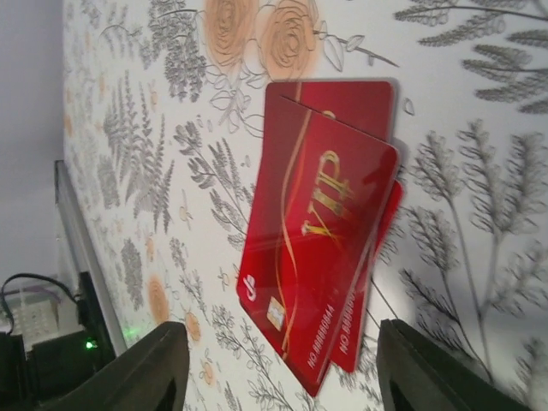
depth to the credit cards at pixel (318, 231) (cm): 12
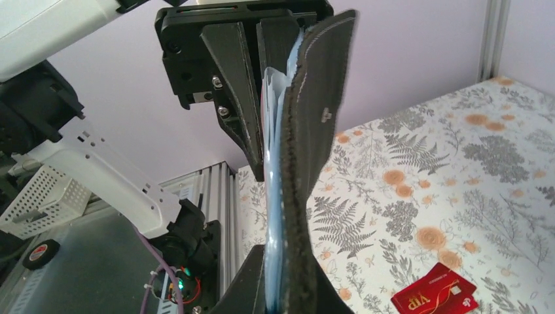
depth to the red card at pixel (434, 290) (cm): 38
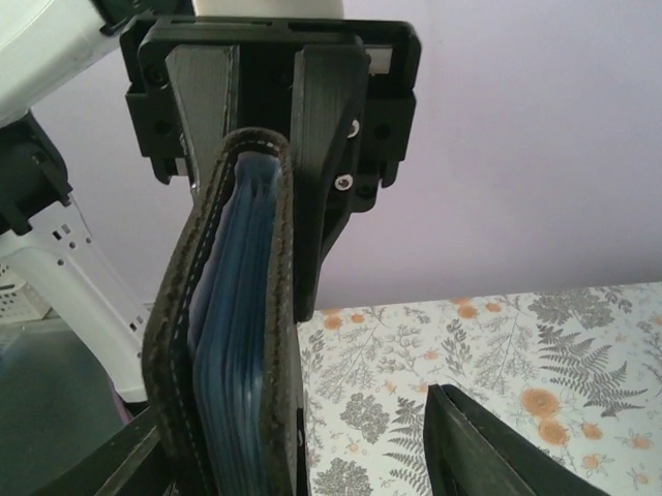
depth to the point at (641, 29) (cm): 54
